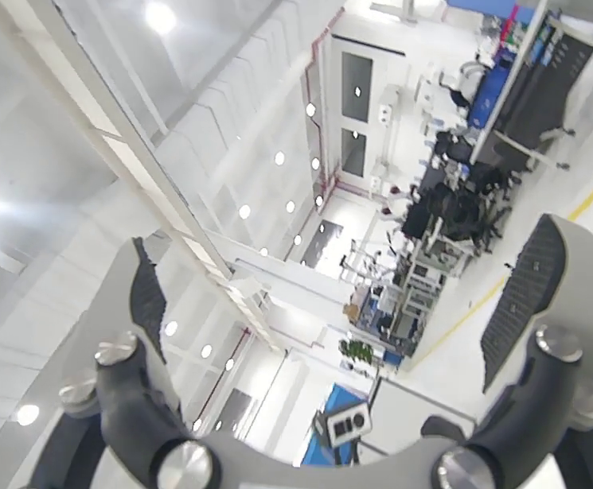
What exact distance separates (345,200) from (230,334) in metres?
3.327

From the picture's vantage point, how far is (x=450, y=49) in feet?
18.107

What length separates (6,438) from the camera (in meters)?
3.588

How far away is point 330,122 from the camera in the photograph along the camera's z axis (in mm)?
7063

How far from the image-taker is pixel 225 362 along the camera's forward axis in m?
7.227

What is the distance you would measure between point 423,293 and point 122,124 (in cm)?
459.4

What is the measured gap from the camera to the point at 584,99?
2803 millimetres

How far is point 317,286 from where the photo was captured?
19.318 ft

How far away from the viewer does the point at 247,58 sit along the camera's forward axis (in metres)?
4.400

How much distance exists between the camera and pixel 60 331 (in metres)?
3.876

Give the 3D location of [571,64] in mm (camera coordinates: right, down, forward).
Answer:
(1841, -1200, 2320)

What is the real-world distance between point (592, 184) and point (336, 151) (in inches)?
212.39

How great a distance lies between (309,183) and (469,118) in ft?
14.838

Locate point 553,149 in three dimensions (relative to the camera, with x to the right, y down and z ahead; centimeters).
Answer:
(236.6, -86.2, 327.3)

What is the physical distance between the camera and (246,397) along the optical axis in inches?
275.34

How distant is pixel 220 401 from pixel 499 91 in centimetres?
653.6

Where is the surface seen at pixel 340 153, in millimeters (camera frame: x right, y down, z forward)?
(943, -1819, 7386)

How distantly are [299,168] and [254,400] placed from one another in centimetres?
425.5
